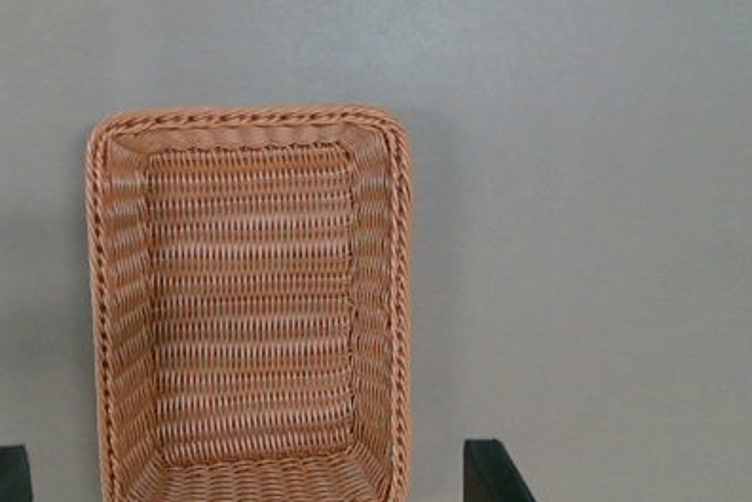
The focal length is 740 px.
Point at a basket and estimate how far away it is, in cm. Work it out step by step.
Position in the image: (251, 227)
Edge pixels: (95, 325), (406, 317)
Apparent size = √((406 − 95)² + (325 − 317)²) = 311 px
Physical size ≈ 24.2 cm
Distance from the camera = focal length × physical size / apparent size = 740 × 24.2 / 311 = 57.6 cm
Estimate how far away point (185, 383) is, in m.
0.63
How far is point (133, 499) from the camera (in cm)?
60.4
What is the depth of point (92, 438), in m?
0.64
